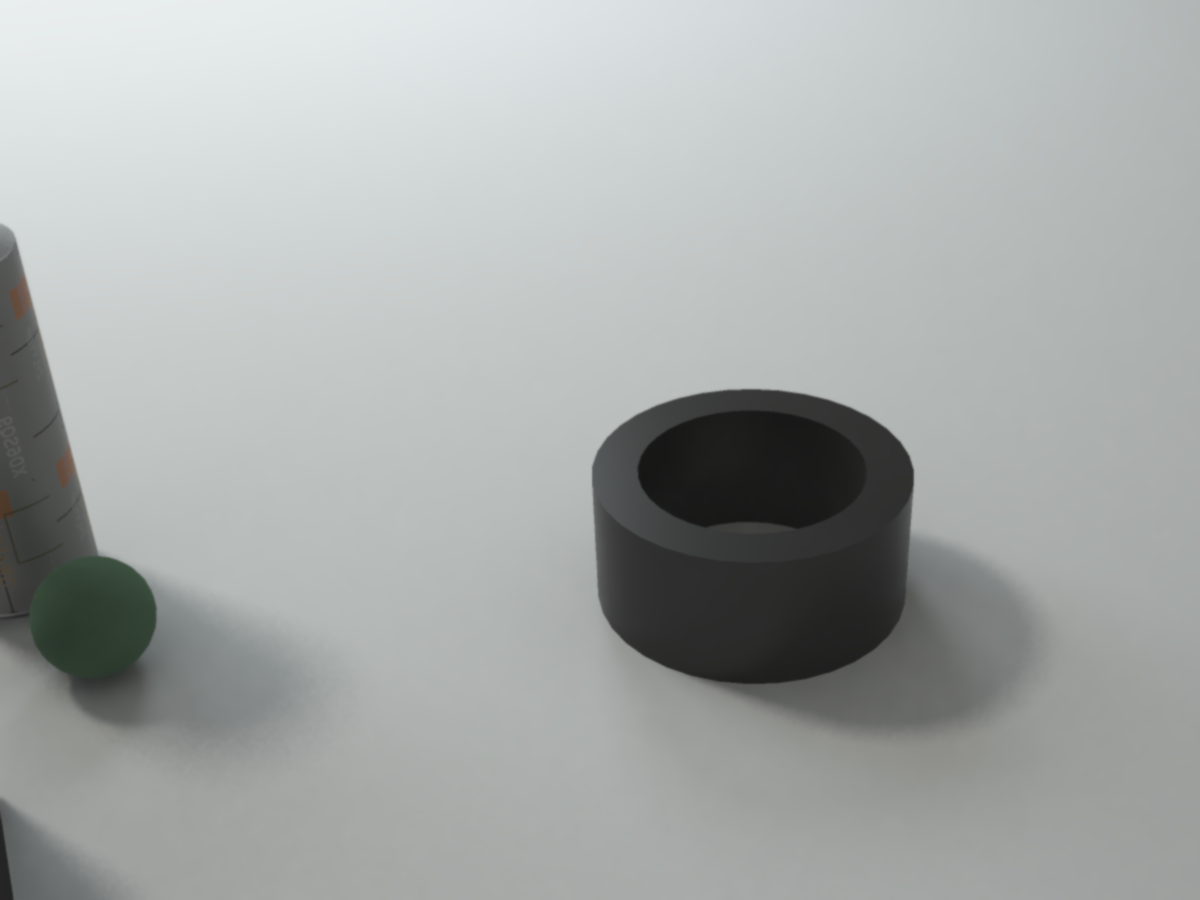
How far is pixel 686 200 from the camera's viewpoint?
834 mm

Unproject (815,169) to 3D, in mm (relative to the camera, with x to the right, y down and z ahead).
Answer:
(120, -156, 863)

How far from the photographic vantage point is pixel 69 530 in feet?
1.77

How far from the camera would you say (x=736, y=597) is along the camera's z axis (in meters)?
0.48

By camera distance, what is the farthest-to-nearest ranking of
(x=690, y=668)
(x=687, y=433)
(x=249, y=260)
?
(x=249, y=260)
(x=687, y=433)
(x=690, y=668)

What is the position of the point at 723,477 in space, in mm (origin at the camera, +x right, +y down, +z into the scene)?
(45, 10, 563)

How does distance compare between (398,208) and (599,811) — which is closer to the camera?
(599,811)

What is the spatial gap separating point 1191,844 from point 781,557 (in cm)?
14.0

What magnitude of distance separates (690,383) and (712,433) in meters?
0.12

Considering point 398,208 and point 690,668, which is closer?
point 690,668

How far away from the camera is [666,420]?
546mm

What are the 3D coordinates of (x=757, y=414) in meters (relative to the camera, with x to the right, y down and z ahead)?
(0.056, -0.013, 0.550)

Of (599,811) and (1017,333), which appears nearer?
(599,811)

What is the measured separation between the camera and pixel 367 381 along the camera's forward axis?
679 mm

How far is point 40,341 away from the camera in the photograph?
0.52 meters

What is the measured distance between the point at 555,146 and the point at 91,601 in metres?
0.49

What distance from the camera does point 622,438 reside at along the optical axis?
0.54 meters

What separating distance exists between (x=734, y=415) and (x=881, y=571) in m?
0.09

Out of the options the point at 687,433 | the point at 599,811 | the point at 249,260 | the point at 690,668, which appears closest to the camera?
the point at 599,811

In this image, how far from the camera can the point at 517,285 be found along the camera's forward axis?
0.75 m

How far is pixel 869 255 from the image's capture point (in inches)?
30.14

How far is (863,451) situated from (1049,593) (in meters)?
0.08

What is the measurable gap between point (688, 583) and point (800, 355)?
22.4 centimetres
